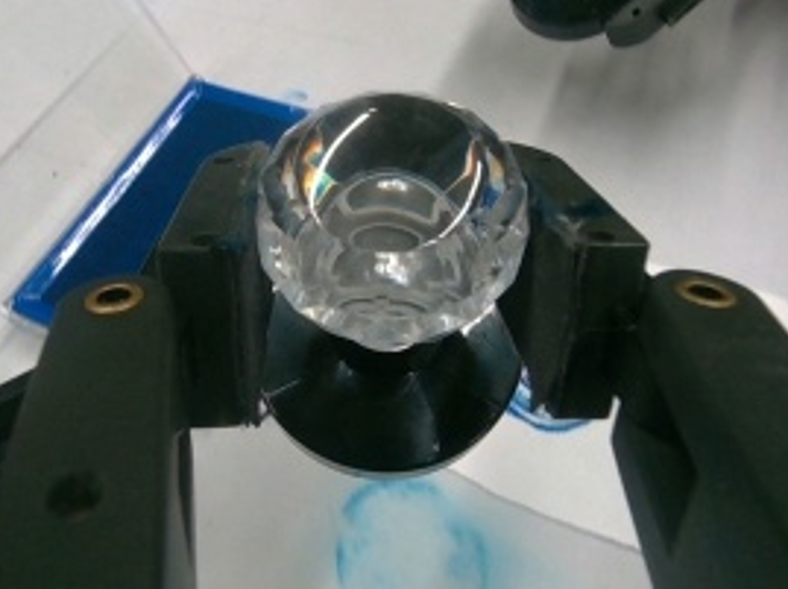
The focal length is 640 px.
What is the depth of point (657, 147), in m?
0.28
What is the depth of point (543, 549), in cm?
19.2
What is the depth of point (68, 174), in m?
0.29
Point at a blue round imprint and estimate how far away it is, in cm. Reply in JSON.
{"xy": [408, 546], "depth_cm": 19.5}
